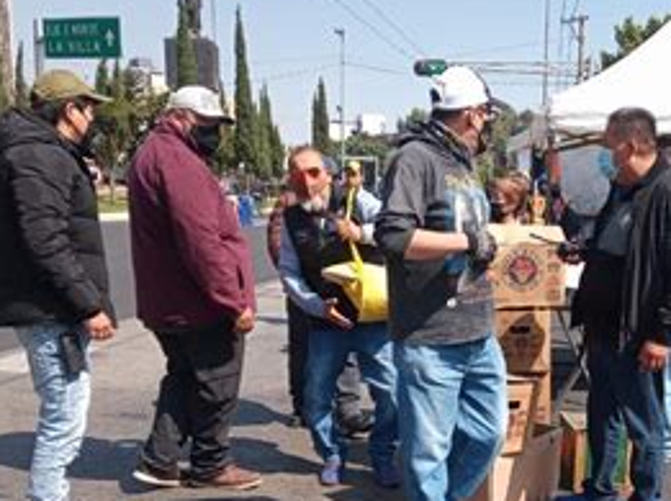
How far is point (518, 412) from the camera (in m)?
4.781
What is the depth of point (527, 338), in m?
5.363
